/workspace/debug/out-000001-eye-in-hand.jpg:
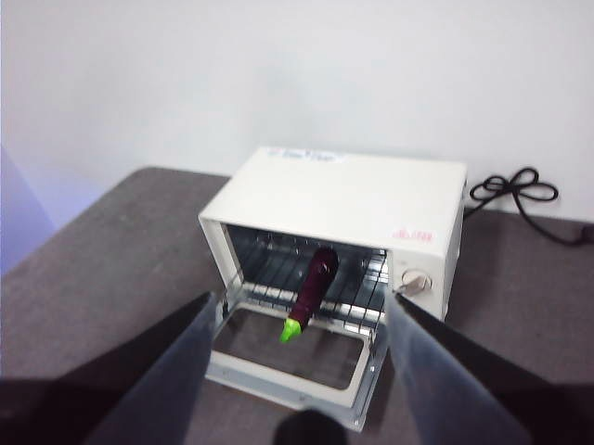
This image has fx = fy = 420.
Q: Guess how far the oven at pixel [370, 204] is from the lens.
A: 0.593 m
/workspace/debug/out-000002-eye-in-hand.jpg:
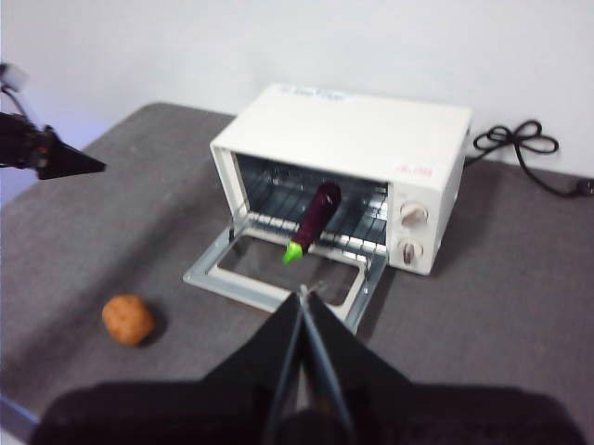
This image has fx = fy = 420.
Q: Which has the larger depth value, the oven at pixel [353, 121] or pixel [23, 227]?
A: Pixel [23, 227]
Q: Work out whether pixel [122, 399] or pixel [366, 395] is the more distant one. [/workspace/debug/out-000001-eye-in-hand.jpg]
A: Pixel [366, 395]
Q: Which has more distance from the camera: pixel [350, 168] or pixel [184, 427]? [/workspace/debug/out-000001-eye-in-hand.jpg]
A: Pixel [350, 168]
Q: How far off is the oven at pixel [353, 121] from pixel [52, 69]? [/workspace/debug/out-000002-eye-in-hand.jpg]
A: 1.134 m
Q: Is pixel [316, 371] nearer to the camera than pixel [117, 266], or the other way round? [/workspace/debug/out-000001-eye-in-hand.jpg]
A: Pixel [316, 371]
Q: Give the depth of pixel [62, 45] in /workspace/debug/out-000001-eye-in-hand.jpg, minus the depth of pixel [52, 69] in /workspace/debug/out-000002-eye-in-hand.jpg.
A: -0.276 m
